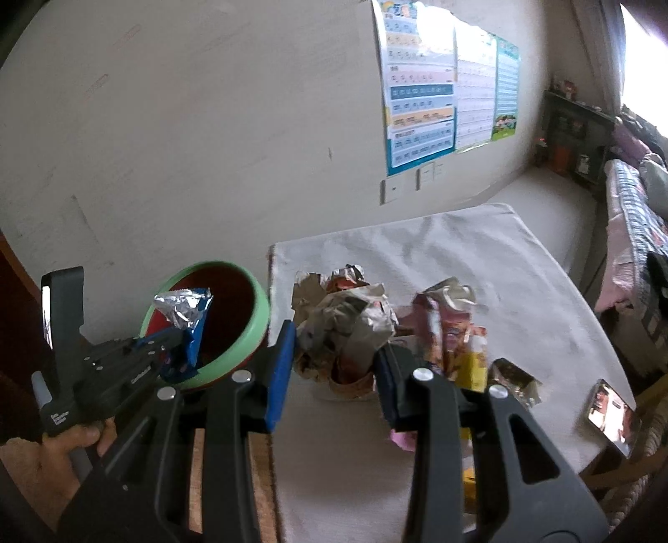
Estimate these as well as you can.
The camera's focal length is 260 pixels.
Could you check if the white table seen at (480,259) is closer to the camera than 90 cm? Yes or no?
Yes

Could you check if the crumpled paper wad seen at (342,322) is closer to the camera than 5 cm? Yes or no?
No

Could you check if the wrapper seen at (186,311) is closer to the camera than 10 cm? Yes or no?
No

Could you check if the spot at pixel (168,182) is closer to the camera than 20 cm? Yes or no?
No

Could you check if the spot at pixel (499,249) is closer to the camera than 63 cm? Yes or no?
Yes

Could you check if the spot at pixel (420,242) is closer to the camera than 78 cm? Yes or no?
Yes

